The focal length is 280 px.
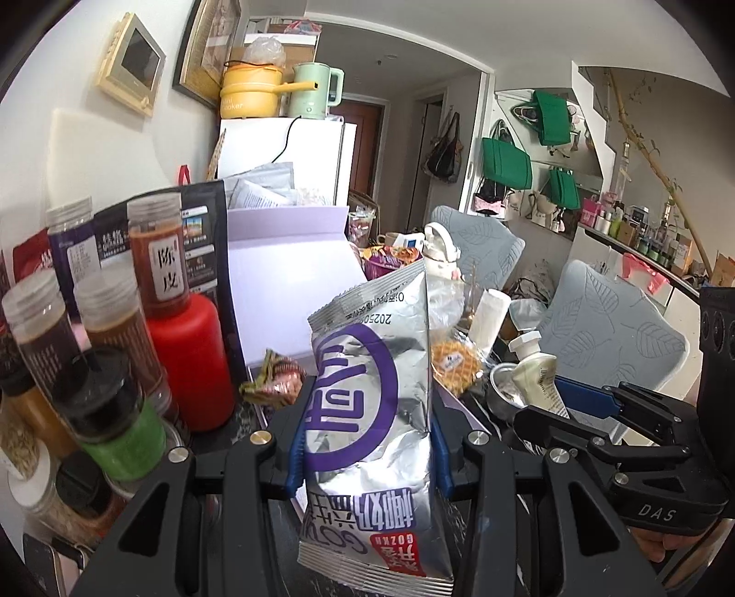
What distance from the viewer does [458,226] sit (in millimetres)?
929

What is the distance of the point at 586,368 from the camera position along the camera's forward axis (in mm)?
536

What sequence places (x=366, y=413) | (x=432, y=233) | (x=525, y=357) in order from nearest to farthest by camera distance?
(x=366, y=413)
(x=525, y=357)
(x=432, y=233)

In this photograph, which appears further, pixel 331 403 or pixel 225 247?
pixel 225 247

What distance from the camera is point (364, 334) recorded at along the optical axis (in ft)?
0.325

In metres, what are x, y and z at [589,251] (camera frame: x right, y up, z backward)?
(1.377, 0.363, -1.310)

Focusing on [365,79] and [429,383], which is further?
[365,79]

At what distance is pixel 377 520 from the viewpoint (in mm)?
66

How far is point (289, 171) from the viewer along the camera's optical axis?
0.552m

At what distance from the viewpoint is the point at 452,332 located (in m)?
0.465

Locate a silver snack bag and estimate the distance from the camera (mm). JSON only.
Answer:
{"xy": [368, 413], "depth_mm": 87}

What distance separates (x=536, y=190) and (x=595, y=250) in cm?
103.4

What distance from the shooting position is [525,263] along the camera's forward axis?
209.6 centimetres

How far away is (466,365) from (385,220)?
343.6cm

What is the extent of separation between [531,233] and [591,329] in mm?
1866

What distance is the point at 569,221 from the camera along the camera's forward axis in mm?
2060

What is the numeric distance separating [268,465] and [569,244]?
2.327m

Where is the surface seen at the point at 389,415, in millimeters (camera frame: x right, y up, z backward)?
(8, -34, -87)
